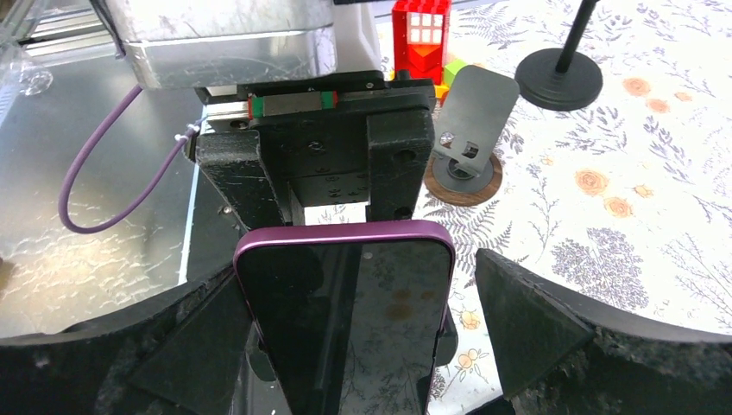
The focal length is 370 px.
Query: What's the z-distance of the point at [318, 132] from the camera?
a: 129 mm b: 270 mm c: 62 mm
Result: a: 129 mm
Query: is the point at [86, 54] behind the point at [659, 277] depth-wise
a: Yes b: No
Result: a: Yes
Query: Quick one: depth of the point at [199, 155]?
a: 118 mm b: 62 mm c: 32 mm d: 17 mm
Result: a: 118 mm
